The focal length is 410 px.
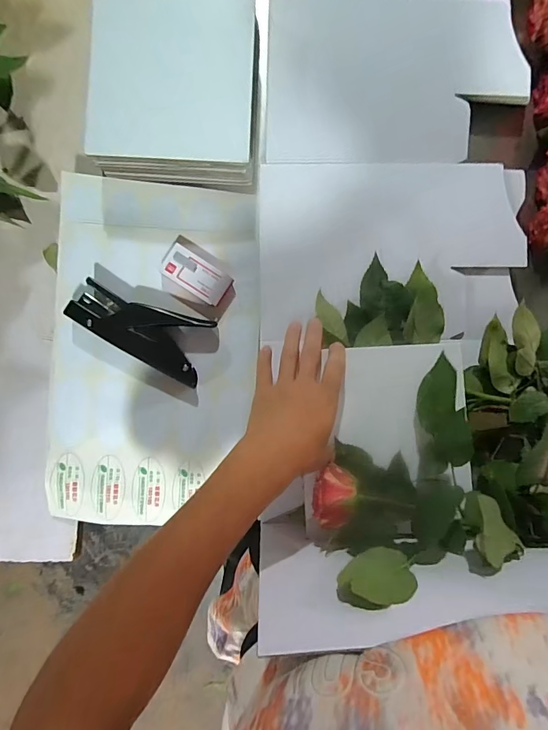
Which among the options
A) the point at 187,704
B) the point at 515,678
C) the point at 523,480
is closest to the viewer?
the point at 515,678

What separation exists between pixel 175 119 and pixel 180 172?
79 millimetres

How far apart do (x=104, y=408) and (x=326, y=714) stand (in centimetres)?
34.6

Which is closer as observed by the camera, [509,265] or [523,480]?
[523,480]

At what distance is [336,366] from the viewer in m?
0.35

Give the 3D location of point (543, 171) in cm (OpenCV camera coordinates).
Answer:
(29.4, -21.1, 44.3)

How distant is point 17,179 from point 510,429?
1.959 ft

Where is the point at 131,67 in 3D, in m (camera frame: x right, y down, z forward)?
(-0.144, -0.302, 0.410)

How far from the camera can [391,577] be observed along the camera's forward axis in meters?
0.28

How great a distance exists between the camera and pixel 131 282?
446 mm

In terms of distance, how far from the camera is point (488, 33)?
1.430 feet

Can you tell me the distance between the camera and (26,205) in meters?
0.46

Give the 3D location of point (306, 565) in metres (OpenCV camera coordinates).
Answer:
(0.026, 0.156, 0.317)

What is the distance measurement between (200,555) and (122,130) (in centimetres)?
41.6

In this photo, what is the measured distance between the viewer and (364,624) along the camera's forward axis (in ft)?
0.83

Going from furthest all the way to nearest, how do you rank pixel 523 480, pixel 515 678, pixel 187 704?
1. pixel 187 704
2. pixel 523 480
3. pixel 515 678

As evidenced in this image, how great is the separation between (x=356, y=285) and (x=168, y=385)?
0.746 ft

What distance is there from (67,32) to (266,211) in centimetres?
33.0

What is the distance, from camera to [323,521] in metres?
0.33

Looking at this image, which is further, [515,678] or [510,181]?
[510,181]

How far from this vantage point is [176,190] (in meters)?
0.45

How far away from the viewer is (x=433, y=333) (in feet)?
1.38
